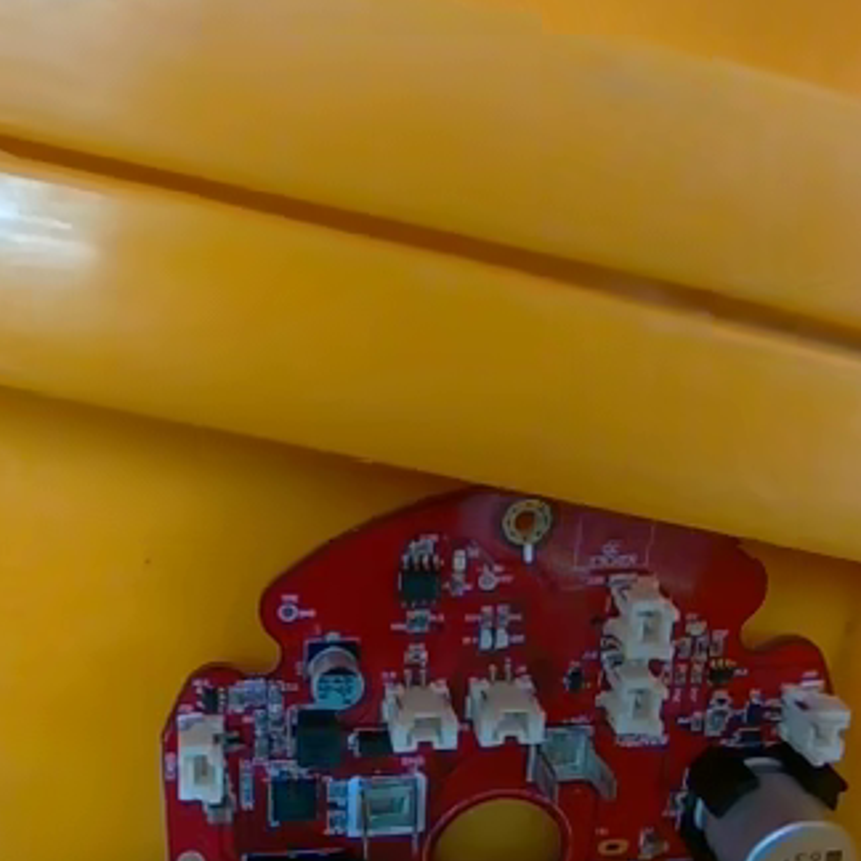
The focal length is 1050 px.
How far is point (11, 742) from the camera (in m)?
0.142
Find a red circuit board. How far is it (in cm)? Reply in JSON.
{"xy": [461, 588], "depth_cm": 13.2}
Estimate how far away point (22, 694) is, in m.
0.141
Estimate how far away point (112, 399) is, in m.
0.072
